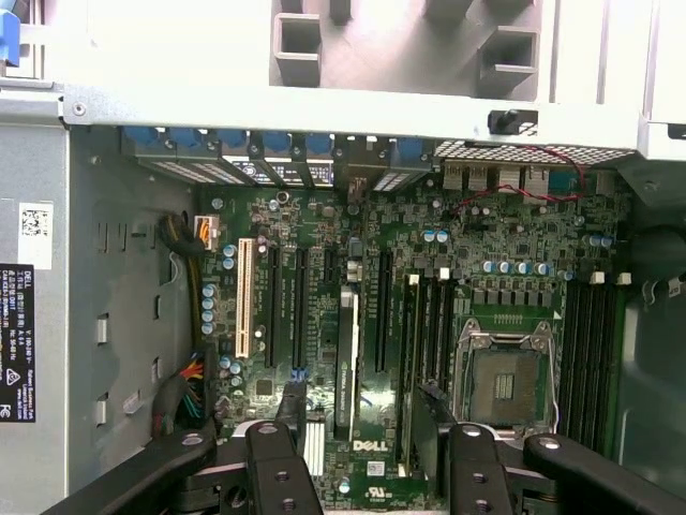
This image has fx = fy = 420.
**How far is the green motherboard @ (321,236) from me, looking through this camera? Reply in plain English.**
Seen from the camera, the green motherboard @ (321,236) lies at a depth of 314 mm.

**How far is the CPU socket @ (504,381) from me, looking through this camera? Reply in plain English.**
Seen from the camera, the CPU socket @ (504,381) lies at a depth of 320 mm.

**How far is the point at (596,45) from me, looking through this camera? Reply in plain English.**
Seen from the camera, the point at (596,45) lies at a depth of 332 mm.

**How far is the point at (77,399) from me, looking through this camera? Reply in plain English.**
Seen from the camera, the point at (77,399) lies at a depth of 178 mm.

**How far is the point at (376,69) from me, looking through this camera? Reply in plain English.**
Seen from the camera, the point at (376,69) lies at a depth of 324 mm.

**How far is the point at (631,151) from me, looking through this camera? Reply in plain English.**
Seen from the camera, the point at (631,151) lies at a depth of 167 mm.

